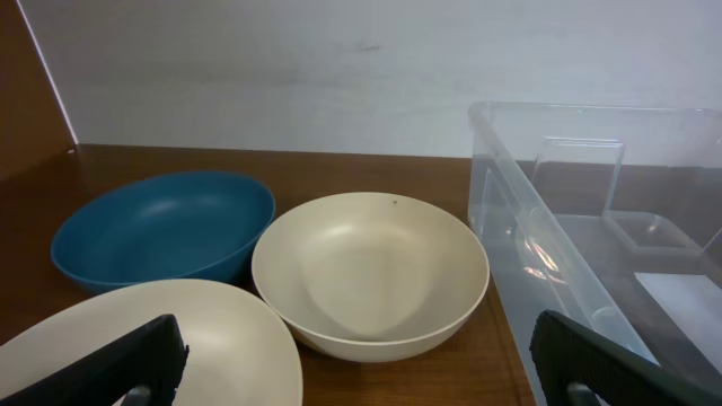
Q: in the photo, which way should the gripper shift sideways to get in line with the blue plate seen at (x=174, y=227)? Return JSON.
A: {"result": "left"}
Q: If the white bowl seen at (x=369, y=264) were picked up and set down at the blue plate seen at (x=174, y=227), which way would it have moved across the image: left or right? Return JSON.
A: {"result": "left"}
